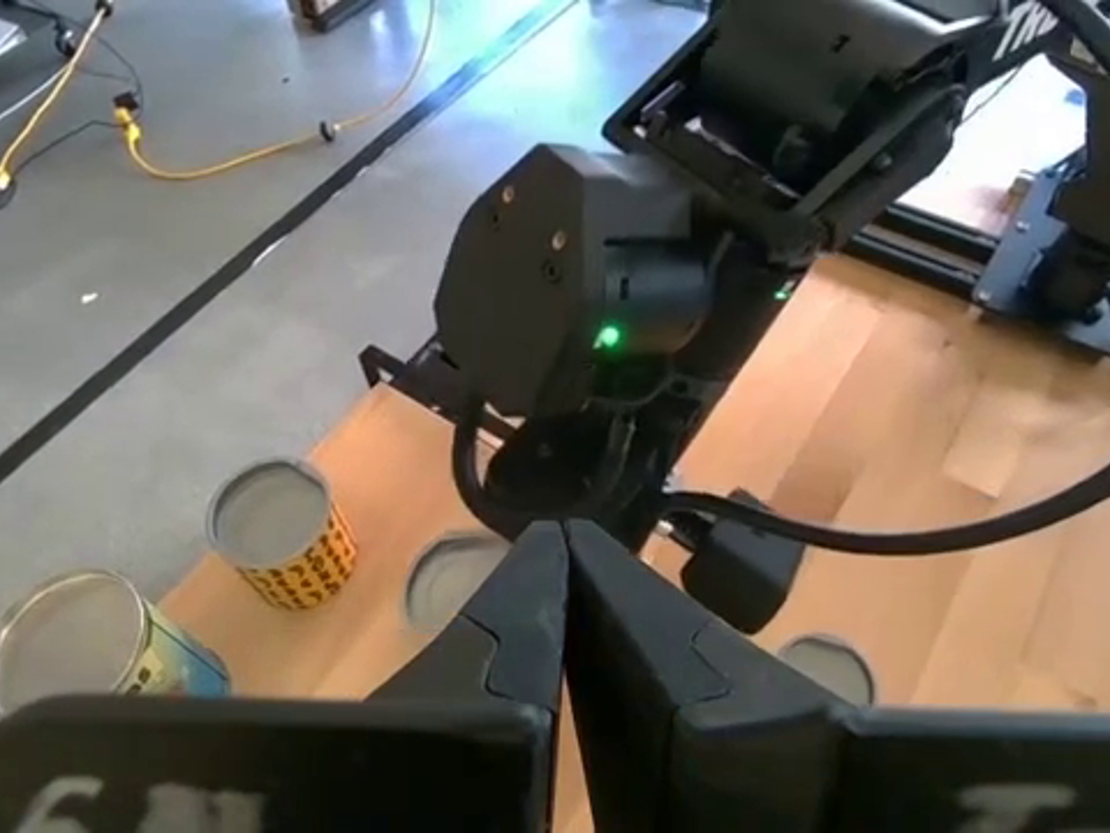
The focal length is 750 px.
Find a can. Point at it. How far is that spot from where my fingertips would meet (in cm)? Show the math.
Where the fingertips would meet: at (556, 555), depth ≈ 11.0 cm
Can: at (278, 528), depth ≈ 38.3 cm
Forward = object depth − fingertip depth = 38.3 − 11.0 = 27.3 cm
Right of the fingertips ≈ -11.7 cm
Down from the fingertips ≈ 3.4 cm
Straight-line distance = √(forward² + right² + down²) = √(27.3² + (-11.7)² + 3.4²) = 29.9 cm
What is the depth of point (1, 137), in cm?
253.2
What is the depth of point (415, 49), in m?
2.62
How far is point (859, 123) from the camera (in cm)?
22.0
